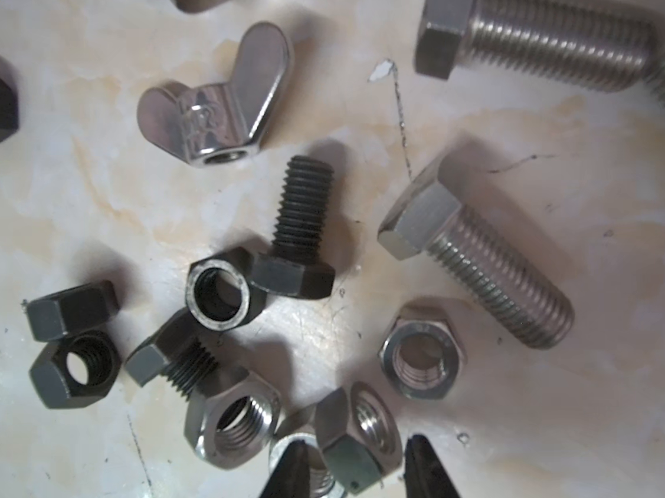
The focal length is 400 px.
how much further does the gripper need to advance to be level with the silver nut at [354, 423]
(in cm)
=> 1.1 cm
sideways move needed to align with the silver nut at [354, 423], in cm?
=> left by 0.2 cm
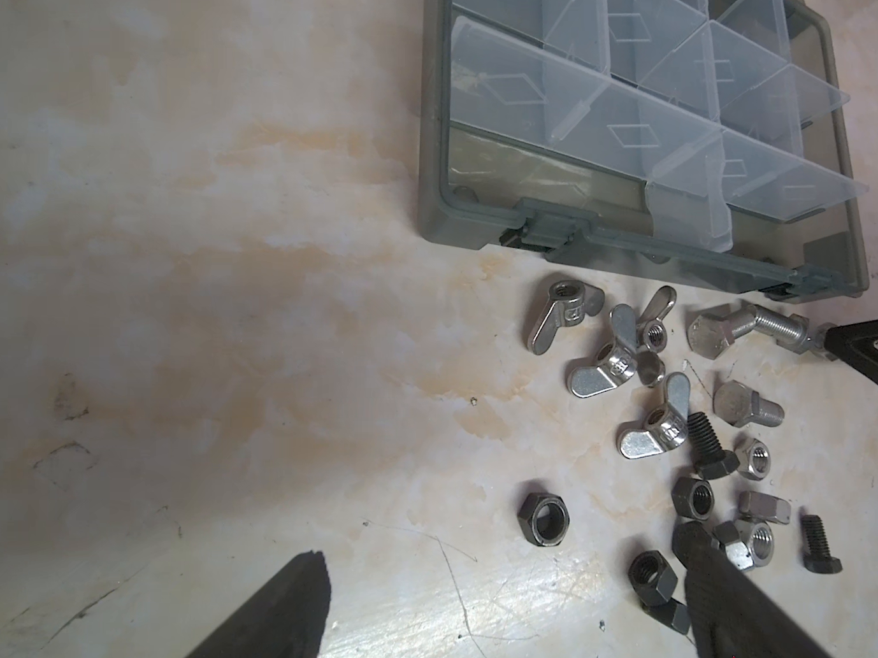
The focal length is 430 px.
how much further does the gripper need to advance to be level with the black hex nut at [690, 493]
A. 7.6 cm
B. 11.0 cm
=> B.
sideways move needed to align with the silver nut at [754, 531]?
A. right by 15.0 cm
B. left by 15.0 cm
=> A.
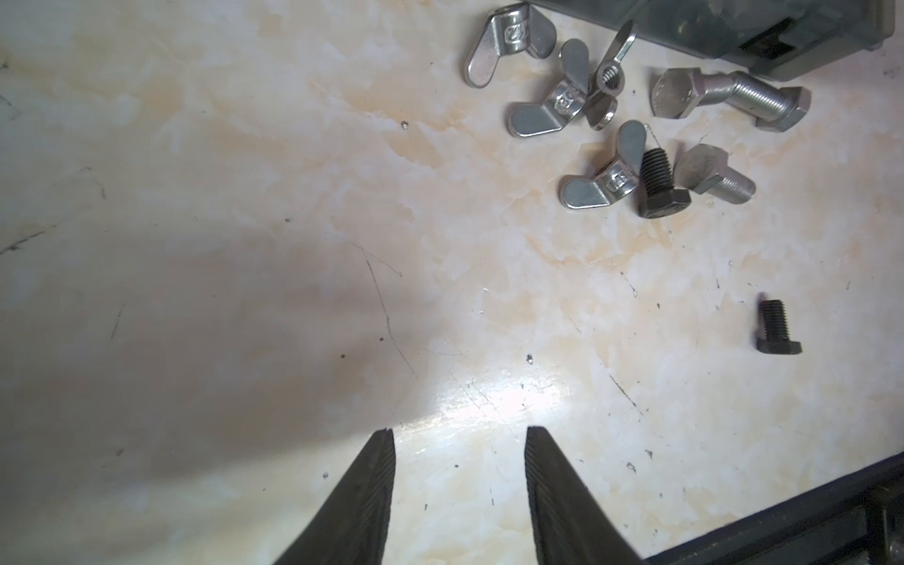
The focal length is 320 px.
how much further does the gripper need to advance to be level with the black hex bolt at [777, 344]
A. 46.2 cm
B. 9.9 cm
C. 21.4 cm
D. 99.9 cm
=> B.
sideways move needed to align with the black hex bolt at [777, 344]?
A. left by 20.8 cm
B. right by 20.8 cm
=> B.
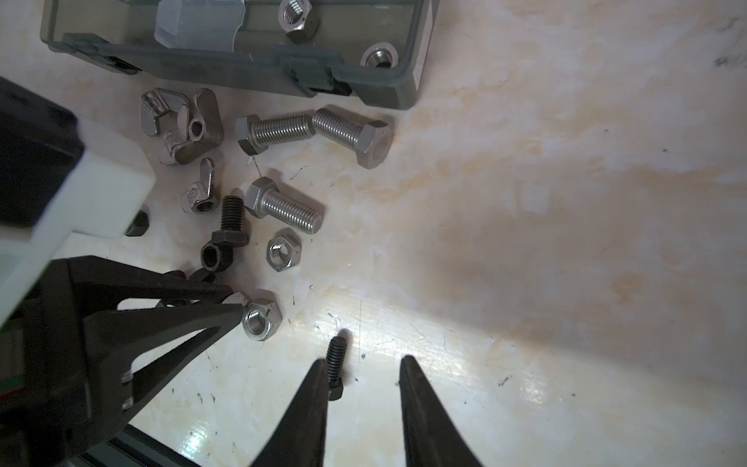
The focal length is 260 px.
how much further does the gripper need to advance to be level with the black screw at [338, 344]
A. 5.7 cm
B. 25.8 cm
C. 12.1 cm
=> A.
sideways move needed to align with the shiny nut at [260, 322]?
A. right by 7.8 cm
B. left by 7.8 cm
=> B.
